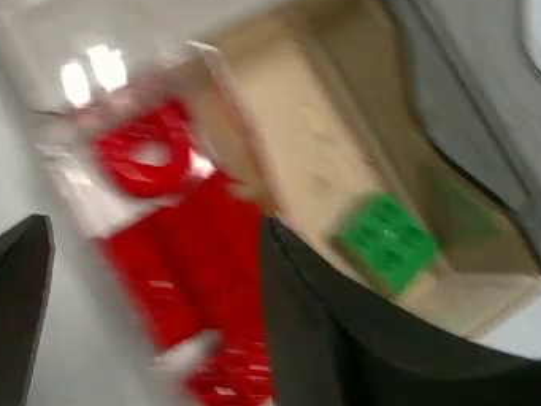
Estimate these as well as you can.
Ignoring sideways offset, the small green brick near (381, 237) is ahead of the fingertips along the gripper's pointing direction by 8 centimetres.
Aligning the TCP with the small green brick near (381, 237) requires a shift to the right.
